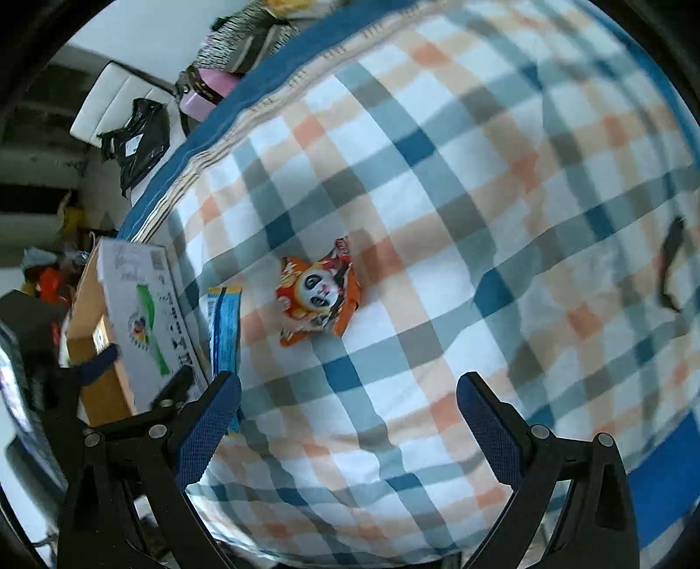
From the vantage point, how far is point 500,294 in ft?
0.581

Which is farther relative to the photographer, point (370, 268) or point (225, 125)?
point (225, 125)

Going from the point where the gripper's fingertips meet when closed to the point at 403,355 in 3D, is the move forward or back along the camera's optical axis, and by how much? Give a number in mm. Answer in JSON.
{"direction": "forward", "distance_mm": 75}

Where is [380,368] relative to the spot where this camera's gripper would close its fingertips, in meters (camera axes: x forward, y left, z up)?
(0.082, -0.026, -0.020)

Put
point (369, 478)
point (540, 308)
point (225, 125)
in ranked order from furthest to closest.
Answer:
point (225, 125)
point (369, 478)
point (540, 308)

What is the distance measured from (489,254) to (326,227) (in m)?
0.132

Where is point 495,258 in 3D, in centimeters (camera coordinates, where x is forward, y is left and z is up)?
(17.6, -10.9, 2.9)

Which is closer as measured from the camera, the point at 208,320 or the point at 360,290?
the point at 360,290

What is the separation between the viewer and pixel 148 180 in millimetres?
785

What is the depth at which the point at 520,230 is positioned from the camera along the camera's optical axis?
0.167 m

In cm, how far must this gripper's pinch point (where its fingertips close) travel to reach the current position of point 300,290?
8.0

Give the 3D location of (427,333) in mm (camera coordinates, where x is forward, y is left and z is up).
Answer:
(197, -61, -27)

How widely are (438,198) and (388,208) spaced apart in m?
0.040

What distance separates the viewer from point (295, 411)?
244 mm

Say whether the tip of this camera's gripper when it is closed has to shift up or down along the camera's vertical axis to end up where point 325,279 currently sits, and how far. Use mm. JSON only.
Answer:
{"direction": "up", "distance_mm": 49}

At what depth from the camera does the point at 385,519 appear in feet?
0.724

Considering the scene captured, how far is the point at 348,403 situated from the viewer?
0.224m

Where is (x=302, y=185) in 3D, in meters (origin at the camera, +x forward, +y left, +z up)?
(0.225, 0.040, 0.101)

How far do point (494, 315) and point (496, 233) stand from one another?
61mm

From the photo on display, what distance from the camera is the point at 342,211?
214mm

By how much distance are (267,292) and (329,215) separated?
0.092 metres

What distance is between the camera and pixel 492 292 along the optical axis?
17.9cm

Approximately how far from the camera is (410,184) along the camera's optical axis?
0.193 metres

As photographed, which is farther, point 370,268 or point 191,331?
point 191,331

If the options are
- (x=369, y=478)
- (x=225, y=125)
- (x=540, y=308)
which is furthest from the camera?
(x=225, y=125)

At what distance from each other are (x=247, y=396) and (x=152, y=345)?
0.388 ft

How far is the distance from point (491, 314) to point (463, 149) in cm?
12.9
